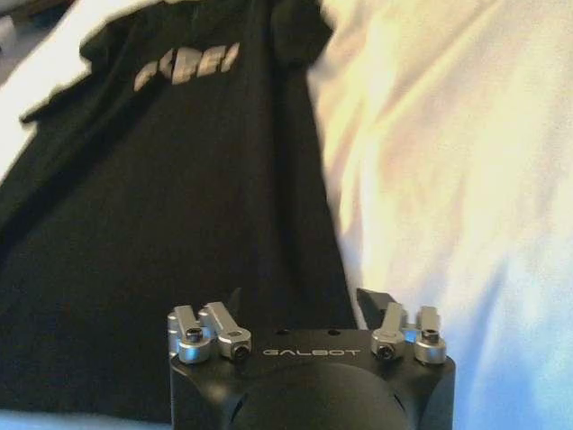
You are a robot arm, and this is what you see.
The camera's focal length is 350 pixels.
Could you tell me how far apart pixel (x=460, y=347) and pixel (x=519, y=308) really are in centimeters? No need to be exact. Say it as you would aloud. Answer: Five centimetres
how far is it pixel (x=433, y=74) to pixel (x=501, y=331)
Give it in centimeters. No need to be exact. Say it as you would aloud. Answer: Twenty-four centimetres
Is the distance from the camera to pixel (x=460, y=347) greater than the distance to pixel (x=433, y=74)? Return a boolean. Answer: False
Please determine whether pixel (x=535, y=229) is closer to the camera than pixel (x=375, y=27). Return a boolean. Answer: True
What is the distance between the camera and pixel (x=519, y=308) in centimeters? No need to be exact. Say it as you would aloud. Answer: Twenty-three centimetres
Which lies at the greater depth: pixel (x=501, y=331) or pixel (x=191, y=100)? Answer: Pixel (x=191, y=100)
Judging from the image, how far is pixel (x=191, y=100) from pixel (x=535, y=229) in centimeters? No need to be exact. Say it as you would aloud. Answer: Thirty-eight centimetres
